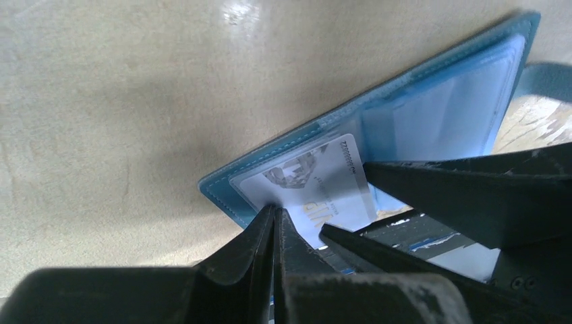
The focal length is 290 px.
camera distance difference pixel (354, 196) vs pixel (177, 208): 2.9 centimeters
pixel (195, 206) distance to camera: 13.3 centimeters
pixel (212, 150) distance from viewpoint: 11.4 centimeters
pixel (164, 136) z-depth: 10.1 centimeters
depth of pixel (210, 152): 11.4 centimeters
pixel (544, 190) camera depth: 9.5 centimeters
